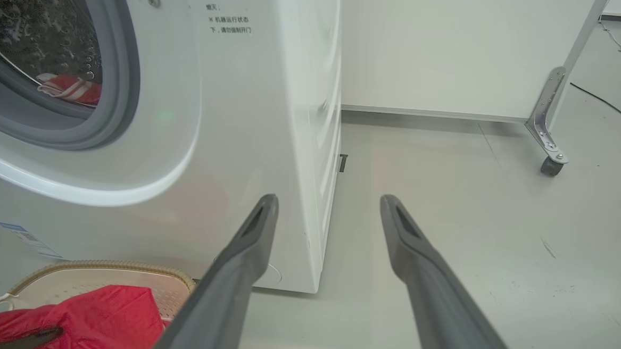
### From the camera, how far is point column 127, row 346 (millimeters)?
Close to 294 mm.

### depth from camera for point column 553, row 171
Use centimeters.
It's about 63.5 cm away.

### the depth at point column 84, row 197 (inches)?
Looks like 13.5 in.

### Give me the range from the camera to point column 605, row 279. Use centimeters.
Its depth is about 44.0 cm.

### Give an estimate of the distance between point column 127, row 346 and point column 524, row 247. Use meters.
Approximately 0.678 m.

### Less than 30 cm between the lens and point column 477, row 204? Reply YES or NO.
NO.

